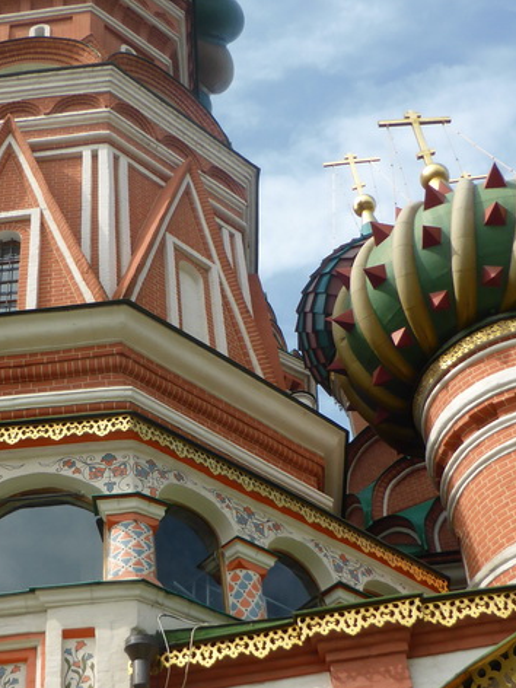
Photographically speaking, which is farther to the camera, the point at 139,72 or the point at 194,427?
the point at 139,72

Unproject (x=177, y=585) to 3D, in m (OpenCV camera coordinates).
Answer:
(-0.58, 1.75, 9.05)

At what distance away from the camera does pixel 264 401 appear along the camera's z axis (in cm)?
1158

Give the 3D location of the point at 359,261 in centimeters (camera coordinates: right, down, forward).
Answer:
(108, -86, 1392)

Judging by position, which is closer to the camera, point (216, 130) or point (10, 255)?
point (10, 255)

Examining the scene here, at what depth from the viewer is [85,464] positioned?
31.2 feet

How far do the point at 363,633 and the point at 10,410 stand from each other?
387 cm

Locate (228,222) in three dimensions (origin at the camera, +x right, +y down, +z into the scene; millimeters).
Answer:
(-378, -1477, 15867)

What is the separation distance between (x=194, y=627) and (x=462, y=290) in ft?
18.1

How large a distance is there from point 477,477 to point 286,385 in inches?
220

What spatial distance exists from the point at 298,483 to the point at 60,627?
391 cm

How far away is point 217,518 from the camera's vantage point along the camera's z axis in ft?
31.7

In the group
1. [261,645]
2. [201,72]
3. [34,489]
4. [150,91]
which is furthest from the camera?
[201,72]

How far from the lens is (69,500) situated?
9.42m

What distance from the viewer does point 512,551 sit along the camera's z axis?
10745 mm

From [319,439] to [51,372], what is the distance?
2.78 meters

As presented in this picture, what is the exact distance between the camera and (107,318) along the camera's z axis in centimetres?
1072

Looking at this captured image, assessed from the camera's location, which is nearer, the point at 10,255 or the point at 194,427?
the point at 194,427

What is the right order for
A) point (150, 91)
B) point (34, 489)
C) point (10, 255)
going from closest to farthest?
point (34, 489) < point (10, 255) < point (150, 91)

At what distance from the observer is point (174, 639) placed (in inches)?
311

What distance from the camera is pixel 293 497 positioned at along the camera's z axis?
1030 centimetres

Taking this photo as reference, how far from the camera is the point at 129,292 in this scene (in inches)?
478

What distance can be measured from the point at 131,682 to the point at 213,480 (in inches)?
99.4
